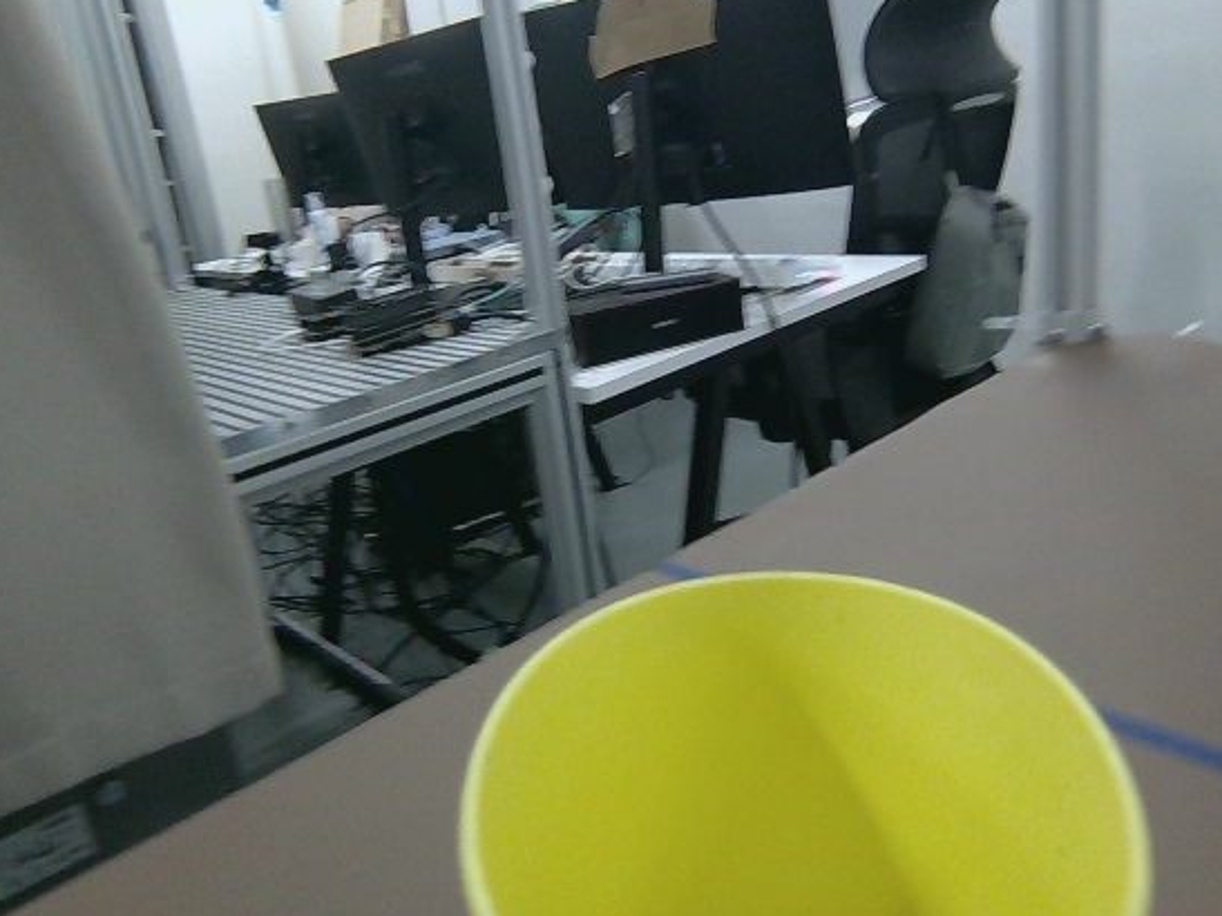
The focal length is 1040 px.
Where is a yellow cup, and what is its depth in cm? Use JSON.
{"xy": [682, 707], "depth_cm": 14.1}
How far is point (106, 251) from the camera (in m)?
0.82
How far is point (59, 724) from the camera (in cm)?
83.9
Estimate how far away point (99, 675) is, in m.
0.86
